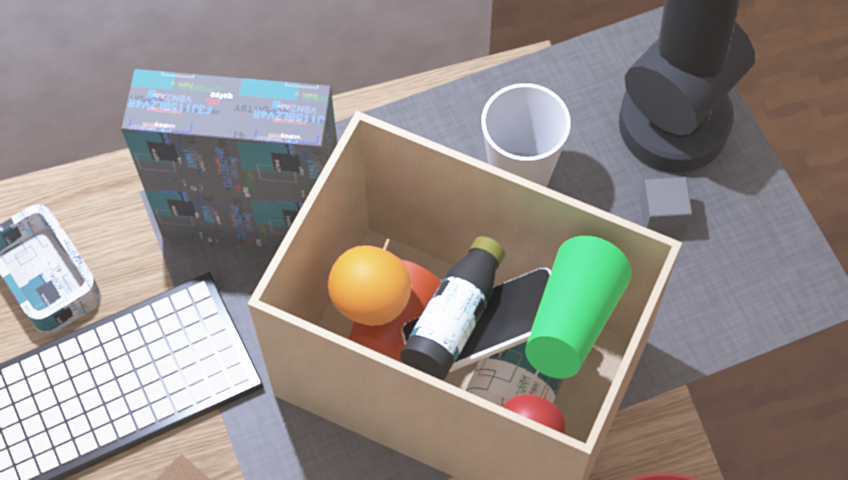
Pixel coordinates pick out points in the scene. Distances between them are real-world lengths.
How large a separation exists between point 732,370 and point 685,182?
669 millimetres

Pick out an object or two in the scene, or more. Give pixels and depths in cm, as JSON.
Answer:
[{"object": "cup", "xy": [525, 131], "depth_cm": 147.8}]

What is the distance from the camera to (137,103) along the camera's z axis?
4.231 ft

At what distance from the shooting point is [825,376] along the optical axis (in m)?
2.047

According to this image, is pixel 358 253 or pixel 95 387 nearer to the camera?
pixel 358 253

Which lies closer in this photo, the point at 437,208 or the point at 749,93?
the point at 437,208

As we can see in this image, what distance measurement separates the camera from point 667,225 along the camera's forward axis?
4.776 feet

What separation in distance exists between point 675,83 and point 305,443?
48.0 cm

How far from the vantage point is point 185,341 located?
4.615 ft

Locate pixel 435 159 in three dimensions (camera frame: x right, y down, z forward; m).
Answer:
(0.010, -0.070, 1.279)

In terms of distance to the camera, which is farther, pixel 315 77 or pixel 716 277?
pixel 315 77

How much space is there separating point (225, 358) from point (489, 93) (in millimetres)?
396

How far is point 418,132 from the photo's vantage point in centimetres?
152.4

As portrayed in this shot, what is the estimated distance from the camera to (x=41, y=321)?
1400 millimetres

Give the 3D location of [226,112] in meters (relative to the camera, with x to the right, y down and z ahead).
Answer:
(-0.172, -0.111, 1.285)

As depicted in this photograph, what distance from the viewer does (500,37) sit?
229.2cm

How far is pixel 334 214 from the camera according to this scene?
1323 millimetres

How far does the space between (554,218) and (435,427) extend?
206 millimetres
